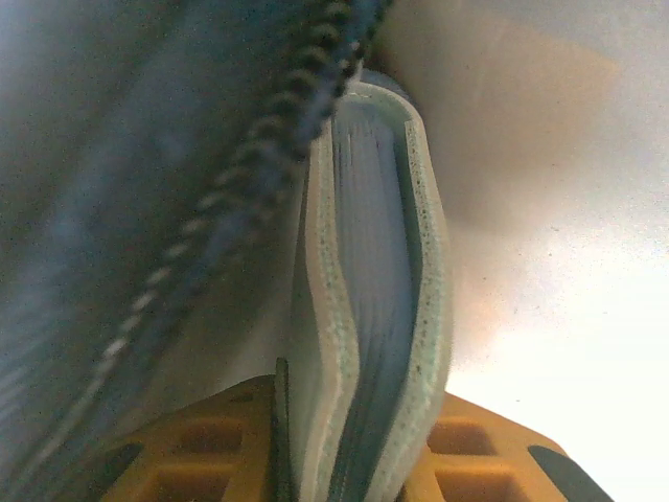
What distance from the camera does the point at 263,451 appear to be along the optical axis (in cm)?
6.1

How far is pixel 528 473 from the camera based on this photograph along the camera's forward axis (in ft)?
0.19

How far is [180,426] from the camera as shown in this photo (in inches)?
2.68

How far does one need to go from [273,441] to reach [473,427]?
3.3cm

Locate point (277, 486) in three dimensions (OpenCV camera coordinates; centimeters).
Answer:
(-0.9, 3.4, 5.8)

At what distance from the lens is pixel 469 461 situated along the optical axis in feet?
0.20

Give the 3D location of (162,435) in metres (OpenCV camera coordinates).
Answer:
(-0.028, 0.030, 0.066)

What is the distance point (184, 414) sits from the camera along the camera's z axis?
0.07 meters

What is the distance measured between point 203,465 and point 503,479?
43 millimetres

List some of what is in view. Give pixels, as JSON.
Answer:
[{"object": "grey-green booklet", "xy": [376, 314]}]

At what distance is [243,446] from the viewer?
65 millimetres

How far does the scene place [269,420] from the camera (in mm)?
71

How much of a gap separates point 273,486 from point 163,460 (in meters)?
0.02

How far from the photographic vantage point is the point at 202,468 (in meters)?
0.06

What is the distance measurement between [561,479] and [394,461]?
0.02 m
